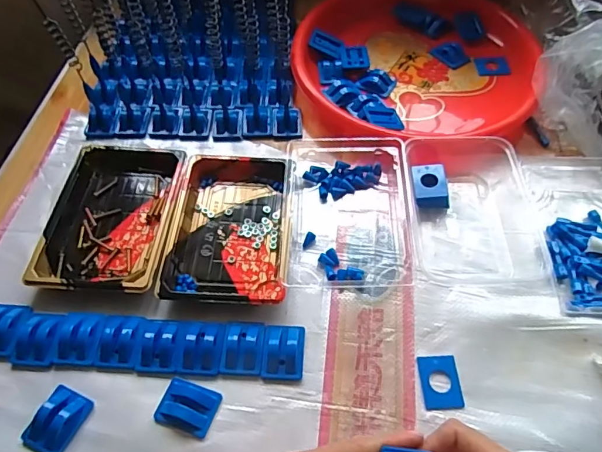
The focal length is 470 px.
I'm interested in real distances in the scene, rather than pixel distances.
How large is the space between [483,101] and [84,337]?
1.632 ft

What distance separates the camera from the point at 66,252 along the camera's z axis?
45.8 cm

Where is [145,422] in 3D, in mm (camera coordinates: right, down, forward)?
(-121, 152, 374)

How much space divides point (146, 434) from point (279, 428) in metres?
0.10

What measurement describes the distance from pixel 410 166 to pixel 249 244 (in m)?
0.18

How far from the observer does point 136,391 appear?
1.274 ft

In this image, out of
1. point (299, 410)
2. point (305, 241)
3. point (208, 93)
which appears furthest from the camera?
point (208, 93)

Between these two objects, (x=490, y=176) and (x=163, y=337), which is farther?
(x=490, y=176)

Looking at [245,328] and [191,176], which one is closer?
[245,328]

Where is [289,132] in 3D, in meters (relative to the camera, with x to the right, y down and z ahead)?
(-0.012, -0.109, 0.543)

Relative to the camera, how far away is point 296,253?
0.45 meters

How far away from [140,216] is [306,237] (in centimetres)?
17.0

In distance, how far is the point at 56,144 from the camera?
537 mm

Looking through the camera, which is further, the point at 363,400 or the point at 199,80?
the point at 199,80

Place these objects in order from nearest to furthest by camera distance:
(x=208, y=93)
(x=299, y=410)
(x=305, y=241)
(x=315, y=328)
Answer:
(x=299, y=410) < (x=315, y=328) < (x=305, y=241) < (x=208, y=93)

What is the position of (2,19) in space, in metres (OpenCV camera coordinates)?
(-0.500, -0.347, 0.789)

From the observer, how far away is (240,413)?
37.6cm

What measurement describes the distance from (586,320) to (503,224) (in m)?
0.11

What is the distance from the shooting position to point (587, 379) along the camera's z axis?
38.4 centimetres

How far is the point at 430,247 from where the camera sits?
1.504 ft

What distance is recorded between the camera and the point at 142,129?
546 mm

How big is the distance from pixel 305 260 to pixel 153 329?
147 millimetres

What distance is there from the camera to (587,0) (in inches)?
20.03
